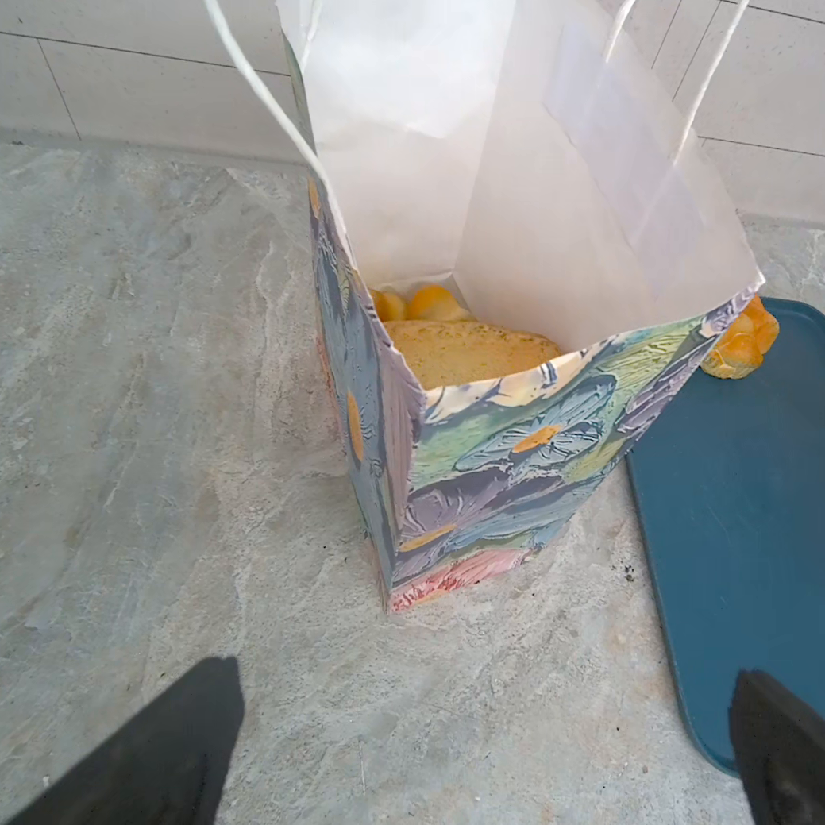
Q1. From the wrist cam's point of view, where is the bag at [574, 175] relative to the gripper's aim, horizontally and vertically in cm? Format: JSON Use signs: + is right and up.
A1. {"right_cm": 4.8, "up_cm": 5.0}

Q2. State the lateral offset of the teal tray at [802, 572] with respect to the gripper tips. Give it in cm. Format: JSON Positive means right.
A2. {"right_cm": 25.3}

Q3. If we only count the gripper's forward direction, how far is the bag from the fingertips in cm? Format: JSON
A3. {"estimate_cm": 23.4}

